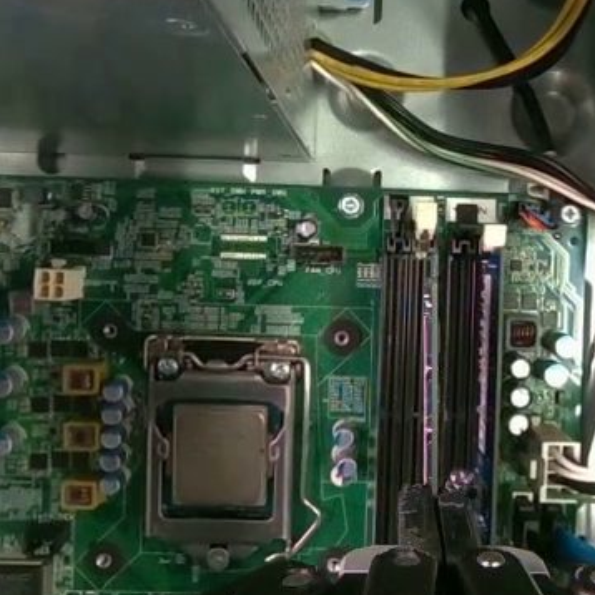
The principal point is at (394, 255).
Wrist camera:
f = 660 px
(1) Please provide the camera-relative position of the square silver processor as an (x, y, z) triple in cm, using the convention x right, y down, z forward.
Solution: (-5.5, 6.3, 20.9)
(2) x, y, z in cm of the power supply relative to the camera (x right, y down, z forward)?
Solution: (-5.5, -3.1, 9.8)
